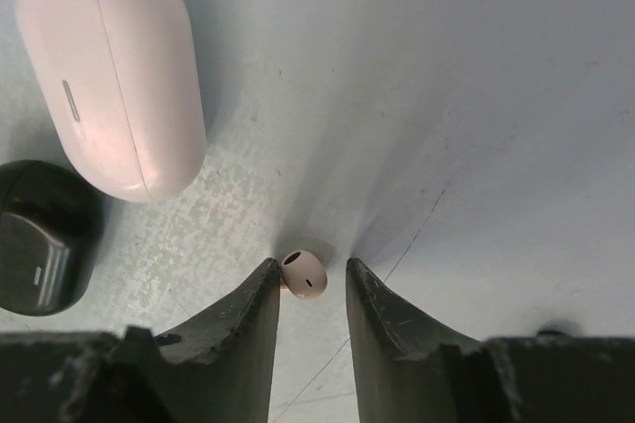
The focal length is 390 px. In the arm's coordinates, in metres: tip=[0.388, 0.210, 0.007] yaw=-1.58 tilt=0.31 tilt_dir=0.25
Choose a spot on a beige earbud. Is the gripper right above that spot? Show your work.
Beige earbud: at (305, 274)
Where the gripper would land: (310, 265)
Offset right in the image: about -0.002 m
Offset up in the image: about -0.002 m
Image right, in the arm's axes = (cos(yaw), sin(yaw)) = (cos(-1.58), sin(-1.58)) = (-0.009, -1.000)
Image up, in the arm's axes = (-sin(yaw), cos(yaw)) = (1.000, -0.009)
Move = offset right * image right + offset up * image up = -0.002 * (-0.009, -1.000) + (-0.002) * (1.000, -0.009) = (-0.002, 0.002) m
New position = tip + move = (0.388, 0.210) + (-0.002, 0.002) = (0.386, 0.212) m
Length of the move = sqrt((-0.002)^2 + 0.002^2) = 0.003 m
Lined up (within 0.02 m)? 0.003 < 0.02, so yes
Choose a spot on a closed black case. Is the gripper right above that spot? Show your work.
Closed black case: at (32, 236)
Where the gripper would land: (310, 265)
Offset right in the image: about -0.085 m
Offset up in the image: about 0.026 m
Image right, in the arm's axes = (cos(yaw), sin(yaw)) = (cos(-1.58), sin(-1.58)) = (-0.009, -1.000)
Image up, in the arm's axes = (-sin(yaw), cos(yaw)) = (1.000, -0.009)
Move = offset right * image right + offset up * image up = -0.085 * (-0.009, -1.000) + 0.026 * (1.000, -0.009) = (0.027, 0.085) m
New position = tip + move = (0.388, 0.210) + (0.027, 0.085) = (0.415, 0.295) m
Length of the move = sqrt(0.027^2 + 0.085^2) = 0.089 m
Lined up (within 0.02 m)? 0.089 >= 0.02, so no
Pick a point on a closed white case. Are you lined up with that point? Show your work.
Closed white case: at (119, 92)
Where the gripper would land: (310, 265)
Offset right in the image: about -0.043 m
Offset up in the image: about 0.072 m
Image right, in the arm's axes = (cos(yaw), sin(yaw)) = (cos(-1.58), sin(-1.58)) = (-0.009, -1.000)
Image up, in the arm's axes = (-sin(yaw), cos(yaw)) = (1.000, -0.009)
Move = offset right * image right + offset up * image up = -0.043 * (-0.009, -1.000) + 0.072 * (1.000, -0.009) = (0.072, 0.042) m
New position = tip + move = (0.388, 0.210) + (0.072, 0.042) = (0.460, 0.252) m
Length of the move = sqrt(0.072^2 + 0.042^2) = 0.083 m
Lined up (within 0.02 m)? 0.083 >= 0.02, so no
